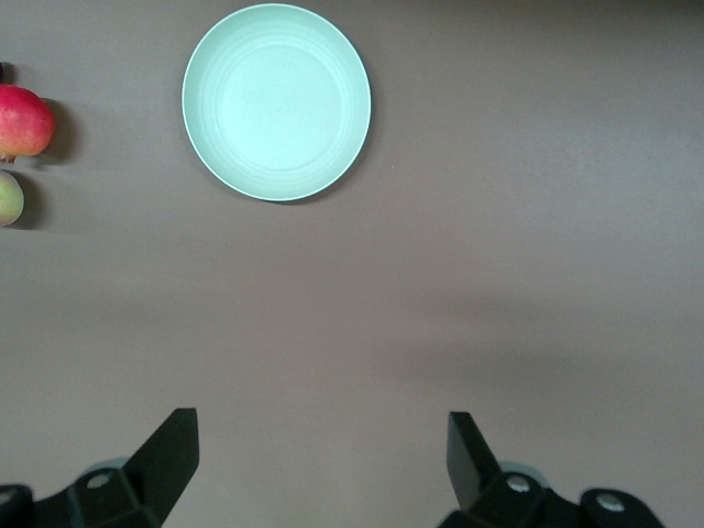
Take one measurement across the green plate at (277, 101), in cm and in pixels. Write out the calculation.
Actual span ≈ 22.6 cm
Edge pixels: (183, 102), (370, 102)
Apparent span = 370 - 183 = 187 px
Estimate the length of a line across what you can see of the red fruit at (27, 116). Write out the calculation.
Actual span ≈ 7.3 cm
Edge pixels: (27, 90), (27, 155)
Apparent span = 155 - 90 = 65 px
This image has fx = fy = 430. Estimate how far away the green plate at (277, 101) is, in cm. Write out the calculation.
Depth = focal length · actual span / apparent span = 430 · 22.6 / 187 = 52.0 cm
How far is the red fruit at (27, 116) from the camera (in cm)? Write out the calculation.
Depth = focal length · actual span / apparent span = 430 · 7.3 / 65 = 48.3 cm
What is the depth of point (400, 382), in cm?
58.9
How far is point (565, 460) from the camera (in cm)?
60.6
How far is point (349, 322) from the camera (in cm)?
57.6
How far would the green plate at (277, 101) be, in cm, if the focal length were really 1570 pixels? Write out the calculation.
Depth = focal length · actual span / apparent span = 1570 · 22.6 / 187 = 189.7 cm
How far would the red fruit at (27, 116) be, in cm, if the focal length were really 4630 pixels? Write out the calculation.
Depth = focal length · actual span / apparent span = 4630 · 7.3 / 65 = 520.0 cm
